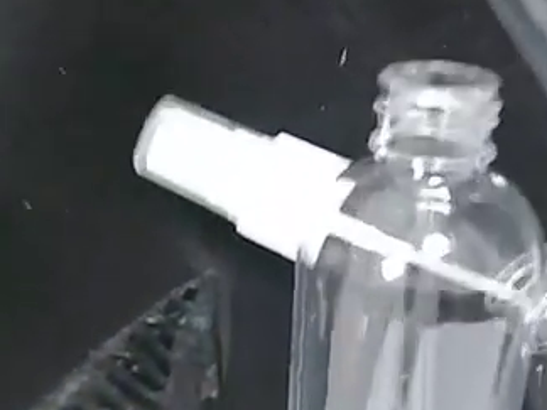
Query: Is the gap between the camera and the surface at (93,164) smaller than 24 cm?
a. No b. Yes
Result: b
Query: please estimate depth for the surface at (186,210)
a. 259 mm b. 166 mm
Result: b
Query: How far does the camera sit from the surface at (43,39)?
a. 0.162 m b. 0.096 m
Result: a
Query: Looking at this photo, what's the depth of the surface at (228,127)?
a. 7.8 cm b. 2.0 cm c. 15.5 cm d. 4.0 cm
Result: c
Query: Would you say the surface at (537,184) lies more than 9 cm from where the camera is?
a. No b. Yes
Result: b
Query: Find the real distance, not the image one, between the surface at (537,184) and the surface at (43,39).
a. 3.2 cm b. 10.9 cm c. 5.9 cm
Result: b
